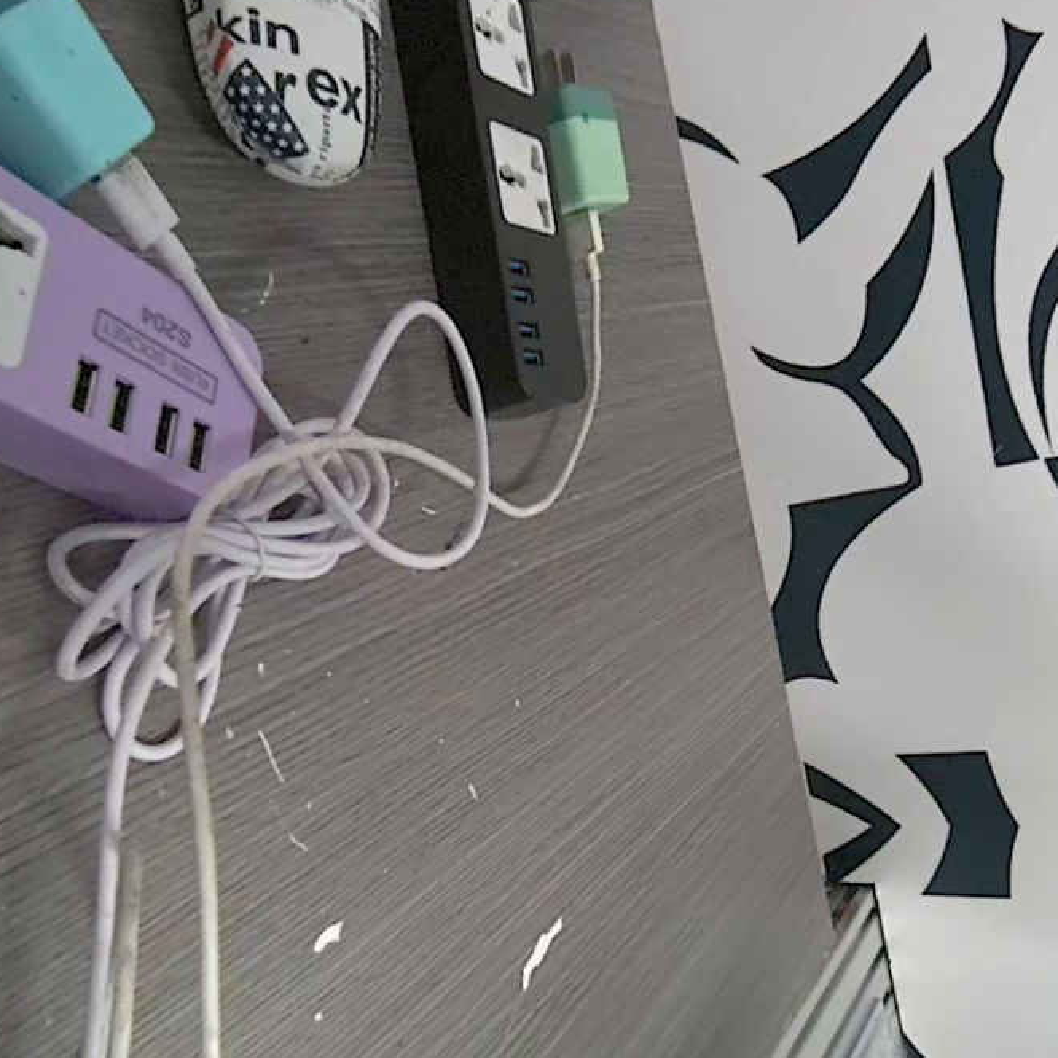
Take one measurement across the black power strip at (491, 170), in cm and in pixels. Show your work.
Actual size ≈ 5.0 cm
Opposite edges: (421, 182), (547, 162)
Size in pixels = √((547 - 421)² + (182 - 162)²) = 128 px
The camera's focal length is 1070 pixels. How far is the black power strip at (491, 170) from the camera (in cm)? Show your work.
Depth = focal length · actual size / size in pixels = 1070 · 5.0 / 128 = 41.8 cm
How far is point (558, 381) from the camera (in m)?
0.421
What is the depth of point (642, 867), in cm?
50.3
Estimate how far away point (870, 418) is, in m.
0.654
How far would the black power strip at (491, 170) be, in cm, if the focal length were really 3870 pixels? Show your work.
Depth = focal length · actual size / size in pixels = 3870 · 5.0 / 128 = 151.2 cm
